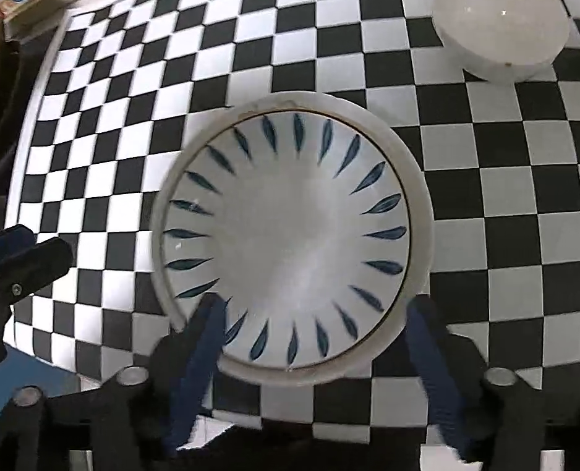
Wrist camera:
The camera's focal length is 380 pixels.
1. What is the range offset of point (234, 145) behind point (498, 344)?
54 millimetres
2. Distance of point (392, 397) from the lens?
271 millimetres
3. How much distance lies between point (498, 344) and point (392, 397), point to point?
92 millimetres
4. How far back from the lens is point (544, 342)?
241 millimetres
5. Can you tell how far point (136, 329) is from the camera?
347 millimetres
